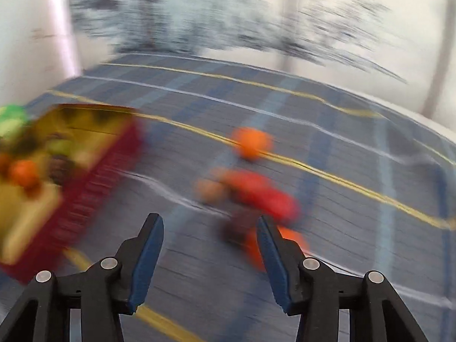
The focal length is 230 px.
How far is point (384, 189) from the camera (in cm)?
22.5
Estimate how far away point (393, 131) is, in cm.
30.2
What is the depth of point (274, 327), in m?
0.128
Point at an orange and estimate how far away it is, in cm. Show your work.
Pixel: (252, 142)
Edges: (247, 127), (259, 156)
Apparent size = sqrt((259 - 247)^2 + (156 - 127)^2) = 31 px
Real size: about 3.7 cm
Distance = focal length * real size / apparent size = 230 * 3.7 / 31 = 27.5 cm
